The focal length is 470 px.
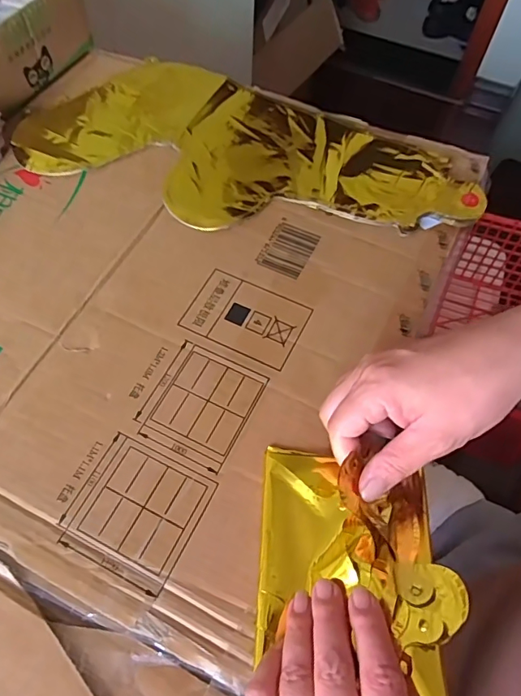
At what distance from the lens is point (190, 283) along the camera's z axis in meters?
0.398

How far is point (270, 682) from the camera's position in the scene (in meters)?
0.219

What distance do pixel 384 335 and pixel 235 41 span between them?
1185 mm

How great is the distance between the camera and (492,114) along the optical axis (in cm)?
203.2

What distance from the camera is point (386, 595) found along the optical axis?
24.6cm

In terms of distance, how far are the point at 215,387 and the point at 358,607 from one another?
0.576ft

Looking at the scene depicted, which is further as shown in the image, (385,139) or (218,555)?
(385,139)

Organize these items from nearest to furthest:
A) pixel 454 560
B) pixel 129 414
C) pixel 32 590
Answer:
pixel 32 590
pixel 129 414
pixel 454 560

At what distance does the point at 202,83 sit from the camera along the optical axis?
0.553 meters

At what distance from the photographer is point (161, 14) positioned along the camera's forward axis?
3.950 feet

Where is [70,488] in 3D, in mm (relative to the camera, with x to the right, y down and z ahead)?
(-128, 95, 299)

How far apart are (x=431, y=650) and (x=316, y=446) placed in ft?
0.465

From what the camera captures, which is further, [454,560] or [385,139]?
[385,139]

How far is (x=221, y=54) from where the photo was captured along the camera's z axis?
1310 millimetres

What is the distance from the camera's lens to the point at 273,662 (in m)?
0.229

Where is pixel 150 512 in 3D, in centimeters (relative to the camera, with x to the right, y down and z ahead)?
(-7.3, 10.9, 29.6)

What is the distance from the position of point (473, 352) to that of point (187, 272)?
23.5 cm

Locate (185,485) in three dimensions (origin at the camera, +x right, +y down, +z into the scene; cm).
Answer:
(-5.1, 9.4, 30.8)

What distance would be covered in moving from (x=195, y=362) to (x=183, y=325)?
36 mm

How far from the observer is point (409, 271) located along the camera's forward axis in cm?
42.9

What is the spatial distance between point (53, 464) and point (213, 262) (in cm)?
21.0

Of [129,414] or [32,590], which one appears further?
[129,414]

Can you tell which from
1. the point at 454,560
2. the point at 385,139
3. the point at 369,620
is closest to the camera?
the point at 369,620
